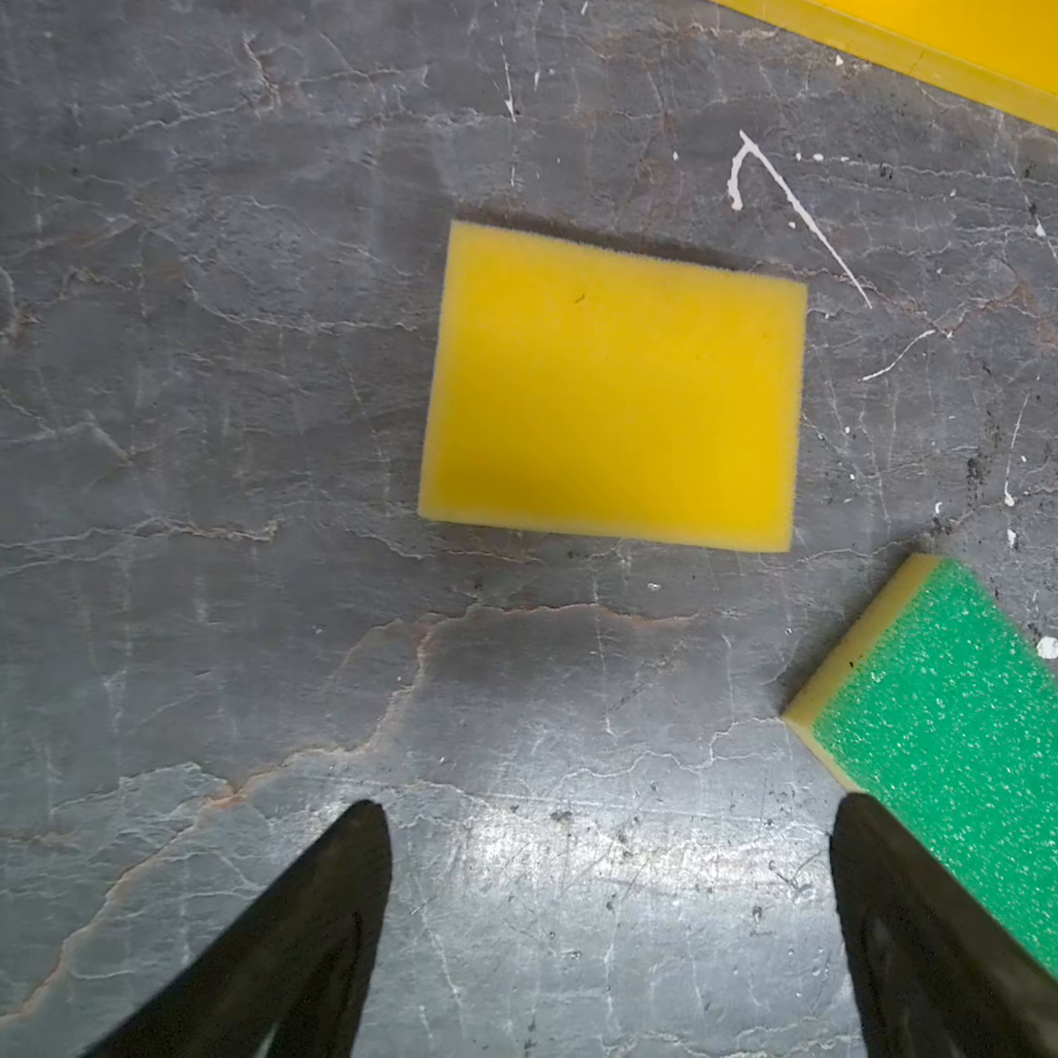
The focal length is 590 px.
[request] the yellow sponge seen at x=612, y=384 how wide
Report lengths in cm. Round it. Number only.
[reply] 10
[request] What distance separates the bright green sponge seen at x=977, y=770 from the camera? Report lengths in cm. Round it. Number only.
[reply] 18
